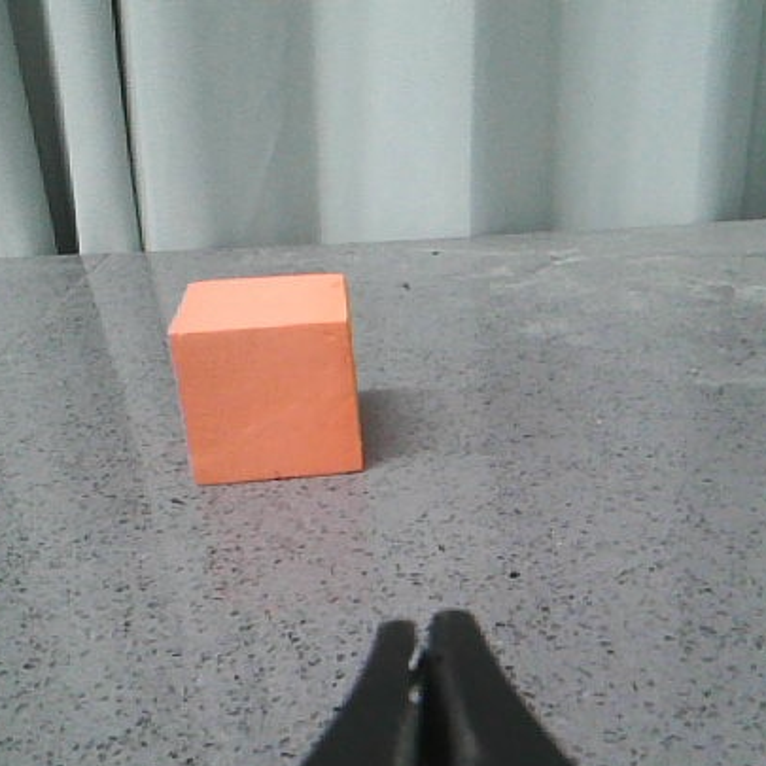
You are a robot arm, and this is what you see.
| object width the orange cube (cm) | 6 |
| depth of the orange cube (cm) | 32 |
